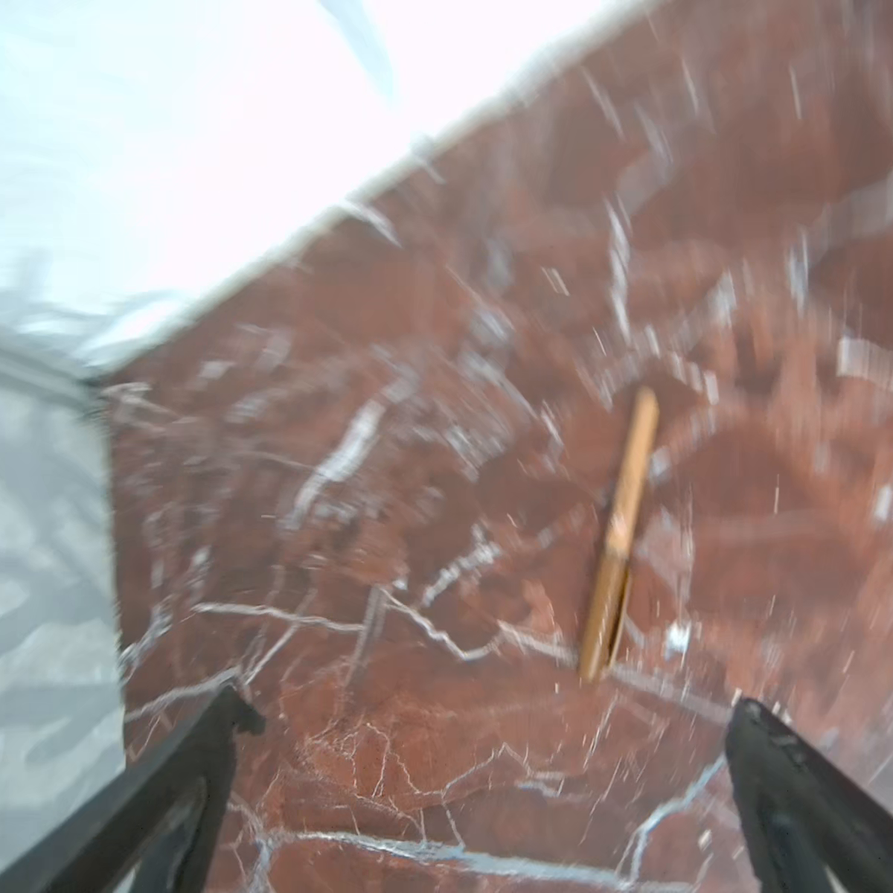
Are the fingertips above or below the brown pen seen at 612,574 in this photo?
below

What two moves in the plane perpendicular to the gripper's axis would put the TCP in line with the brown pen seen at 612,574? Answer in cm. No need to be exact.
7 to the right, 8 down

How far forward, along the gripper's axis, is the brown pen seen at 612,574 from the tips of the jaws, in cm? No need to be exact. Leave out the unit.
14

